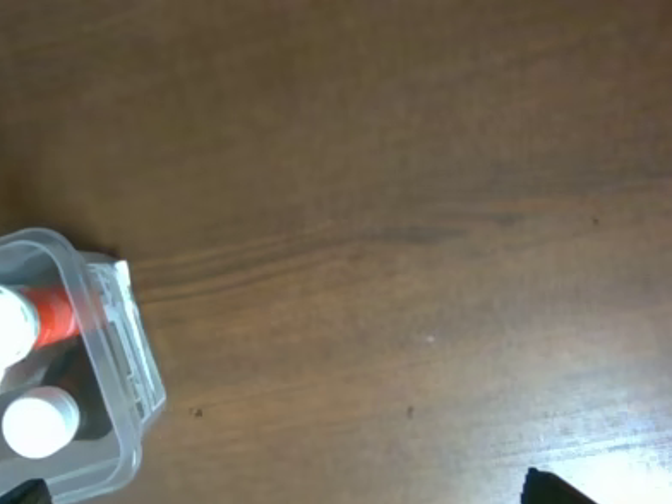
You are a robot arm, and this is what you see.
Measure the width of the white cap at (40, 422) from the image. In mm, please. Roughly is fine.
about 35 mm
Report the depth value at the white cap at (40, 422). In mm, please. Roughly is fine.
about 253 mm
